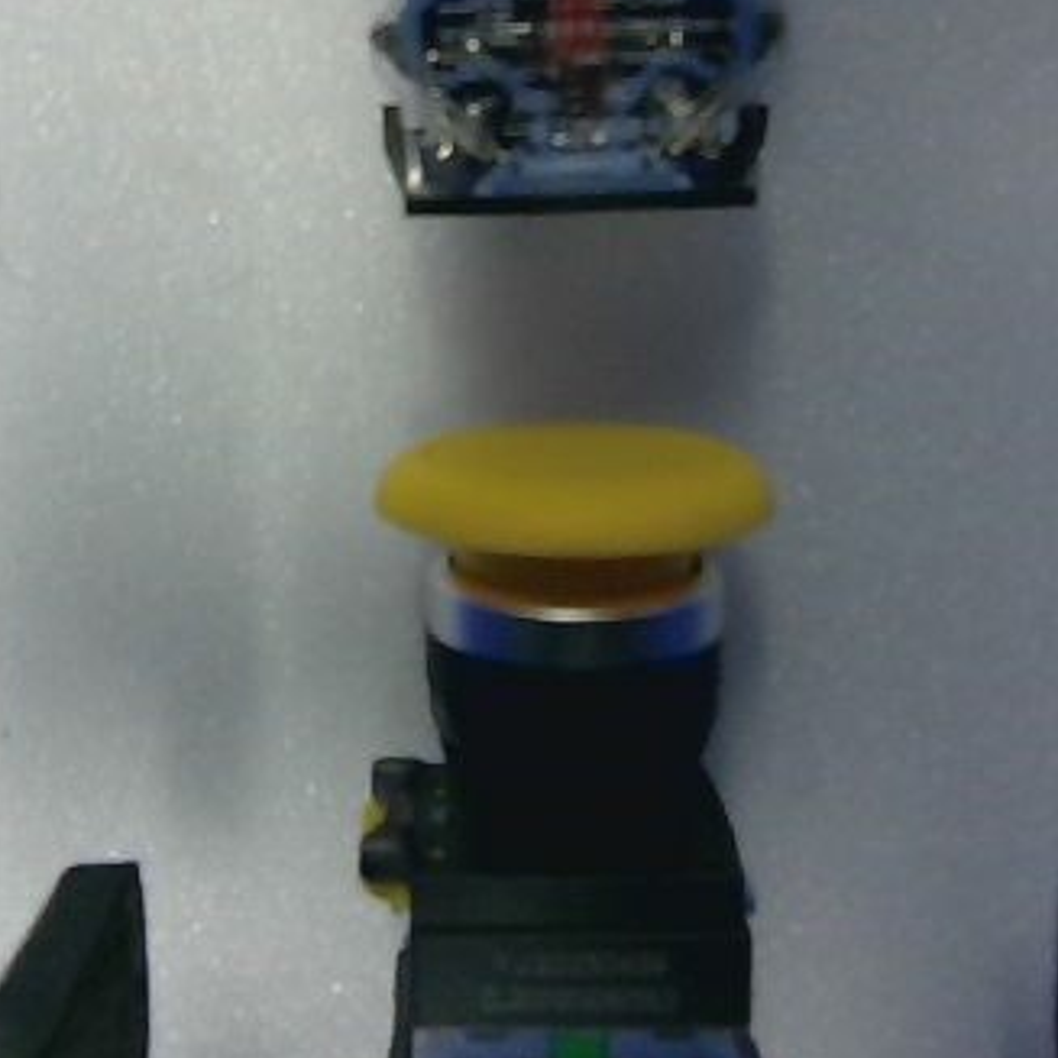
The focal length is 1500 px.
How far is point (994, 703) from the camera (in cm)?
17.1
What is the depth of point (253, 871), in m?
0.173
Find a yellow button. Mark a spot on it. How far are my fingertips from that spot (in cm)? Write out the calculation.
Where the fingertips would meet: at (616, 893), depth ≈ 16.0 cm
Yellow button: at (551, 493), depth ≈ 14.6 cm
Ahead = object depth - fingertip depth = 14.6 - 16.0 = -1.4 cm
Right of the fingertips ≈ -0.7 cm
Down from the fingertips ≈ -4.4 cm
Distance = √(ahead² + right² + down²) = √((-1.4)² + (-0.7)² + (-4.4)²) = 4.7 cm
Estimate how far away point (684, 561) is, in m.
0.147
